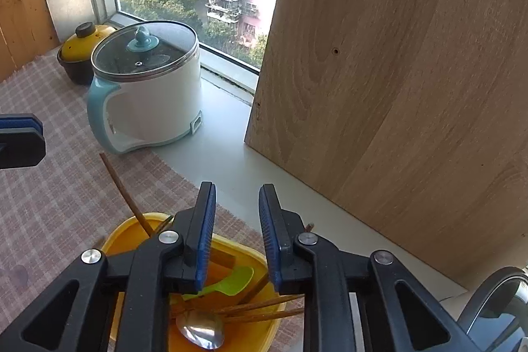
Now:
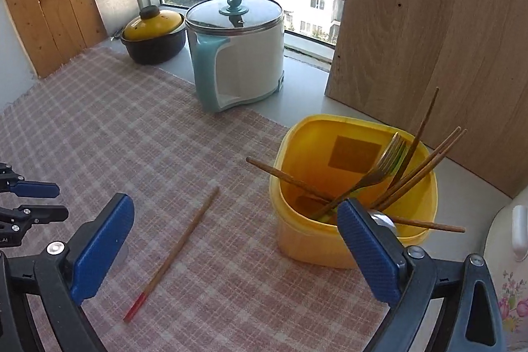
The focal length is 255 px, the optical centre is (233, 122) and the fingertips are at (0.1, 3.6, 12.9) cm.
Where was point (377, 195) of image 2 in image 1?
[227, 305]
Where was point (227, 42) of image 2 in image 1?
[118, 90]
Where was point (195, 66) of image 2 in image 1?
[89, 110]
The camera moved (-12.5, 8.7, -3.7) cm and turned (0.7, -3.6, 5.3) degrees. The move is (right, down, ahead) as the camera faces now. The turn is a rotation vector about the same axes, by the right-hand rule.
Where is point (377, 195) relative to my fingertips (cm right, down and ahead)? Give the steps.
Same point in image 1: (227, 305)
Lens distortion: too large to triangulate
Estimated depth ≈ 22.2 cm
Right of the camera ≈ 14.6 cm
Down from the camera ≈ 7.4 cm
From the fingertips = (right, down, depth) - fingertips = (14.6, 7.4, 22.2) - (0.1, 3.6, 12.9) = (14.5, 3.8, 9.3) cm
Between the fingers? no
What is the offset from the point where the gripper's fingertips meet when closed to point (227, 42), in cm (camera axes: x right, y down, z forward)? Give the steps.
Same point in image 1: (118, 90)
Lens distortion: too large to triangulate
Estimated depth ≈ 35.2 cm
Right of the camera ≈ -0.9 cm
Down from the camera ≈ -11.5 cm
From the fingertips = (right, down, depth) - fingertips = (-0.9, -11.5, 35.2) - (0.1, 3.6, 12.9) = (-1.0, -15.1, 22.3) cm
Between the fingers? no
